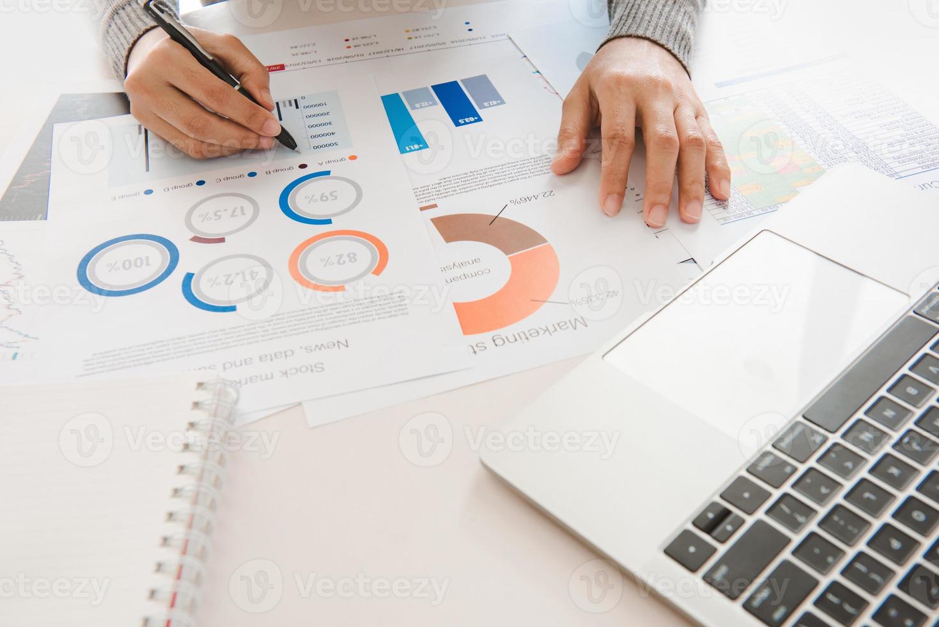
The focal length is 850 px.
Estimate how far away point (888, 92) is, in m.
0.63
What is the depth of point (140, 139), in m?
0.62
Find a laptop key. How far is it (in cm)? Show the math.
Location: (746, 559)
Opposite edges: (714, 588), (776, 529)
Size in the image = sqrt((776 - 714)**2 + (588 - 529)**2) = 86 px
Physical size ~ 3.6 cm
Distance from the camera = focal length * physical size / size in the image = 850 * 3.6 / 86 = 35.6 cm
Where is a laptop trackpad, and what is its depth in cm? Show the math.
Location: (759, 336)
Opposite edges: (629, 375), (902, 293)
Size in the image = sqrt((902 - 629)**2 + (375 - 293)**2) = 285 px
Physical size ~ 14.9 cm
Distance from the camera = focal length * physical size / size in the image = 850 * 14.9 / 285 = 44.4 cm
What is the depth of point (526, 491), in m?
0.40
